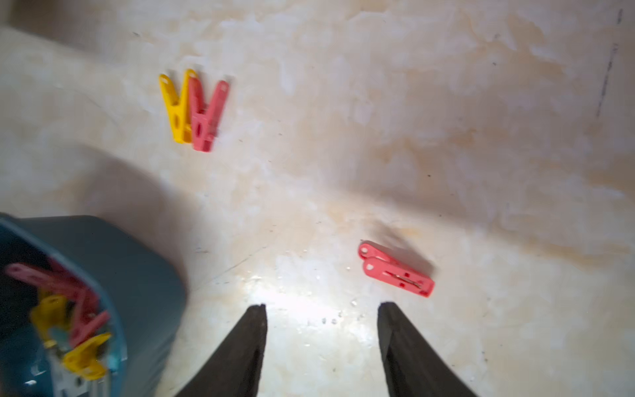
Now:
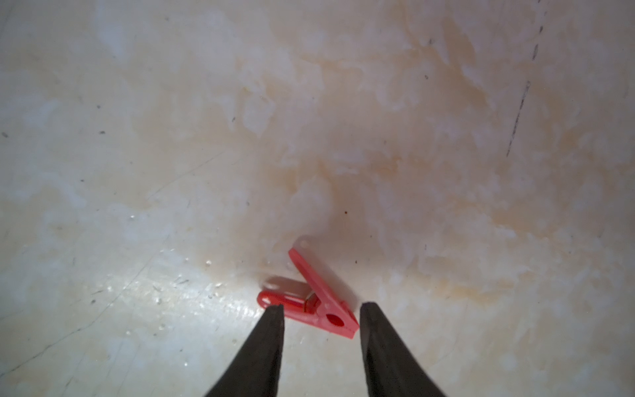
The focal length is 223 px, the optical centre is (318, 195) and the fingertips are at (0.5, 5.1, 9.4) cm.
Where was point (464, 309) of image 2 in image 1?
[561, 269]
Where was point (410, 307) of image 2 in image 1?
[496, 259]
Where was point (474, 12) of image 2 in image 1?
[539, 2]
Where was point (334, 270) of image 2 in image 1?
[421, 222]
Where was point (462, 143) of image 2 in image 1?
[539, 111]
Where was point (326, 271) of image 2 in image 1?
[415, 222]
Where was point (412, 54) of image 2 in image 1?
[479, 49]
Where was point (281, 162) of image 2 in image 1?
[378, 142]
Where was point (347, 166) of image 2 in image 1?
[428, 140]
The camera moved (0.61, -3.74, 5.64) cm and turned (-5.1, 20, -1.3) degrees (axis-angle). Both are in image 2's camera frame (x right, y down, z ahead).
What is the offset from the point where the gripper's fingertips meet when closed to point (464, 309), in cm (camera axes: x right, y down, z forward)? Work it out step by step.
Match in image 1: (561, 269)
Lens distortion: small
With the camera's turn undone = (561, 269) rotated by (5.1, -20, 1.3) degrees = (430, 236)
Shift in y = 236 − 309 = -73 px
Pixels from centre = 236 − 195 = 41 px
Depth = (focal length × move down − pixels from centre × move ahead) ÷ shift = (223 × (-3.74) − 41 × 5.64) ÷ (-73) = (-834.02 − 231.24) ÷ (-73) = -1065.26 ÷ (-73) = 14.6 cm
Right of the camera ≈ 9.6 cm
Down from the camera ≈ 6.9 cm
From the fingertips = (right, down, depth) − fingertips = (9.6, 6.9, 14.6) − (0.5, 5.1, 9.4) = (9.1, 1.8, 5.2) cm
Between the fingers? no
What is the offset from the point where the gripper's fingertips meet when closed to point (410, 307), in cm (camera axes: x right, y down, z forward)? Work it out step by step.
Match in image 1: (496, 259)
Lens distortion: small
With the camera's turn undone = (496, 259) rotated by (5.1, -20, 1.3) degrees = (390, 231)
Shift in y = 231 − 307 = -76 px
Pixels from centre = 231 − 195 = 36 px
Depth = (focal length × move down − pixels from centre × move ahead) ÷ shift = (223 × (-3.74) − 36 × 5.64) ÷ (-76) = (-834.02 − 203.04) ÷ (-76) = -1037.06 ÷ (-76) = 13.6 cm
Right of the camera ≈ 5.6 cm
Down from the camera ≈ 6.4 cm
From the fingertips = (right, down, depth) − fingertips = (5.6, 6.4, 13.6) − (0.5, 5.1, 9.4) = (5.1, 1.3, 4.2) cm
Between the fingers? no
